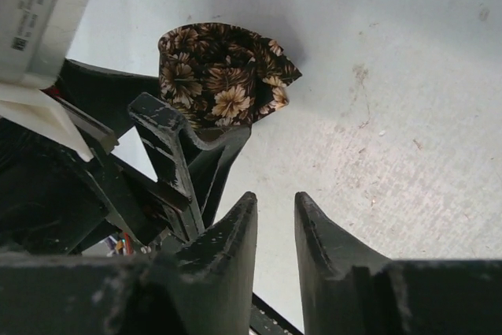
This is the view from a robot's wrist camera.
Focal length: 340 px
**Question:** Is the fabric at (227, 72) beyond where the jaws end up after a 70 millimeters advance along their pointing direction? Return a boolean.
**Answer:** True

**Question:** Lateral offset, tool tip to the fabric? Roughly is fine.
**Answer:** My estimate is 30 millimeters left.

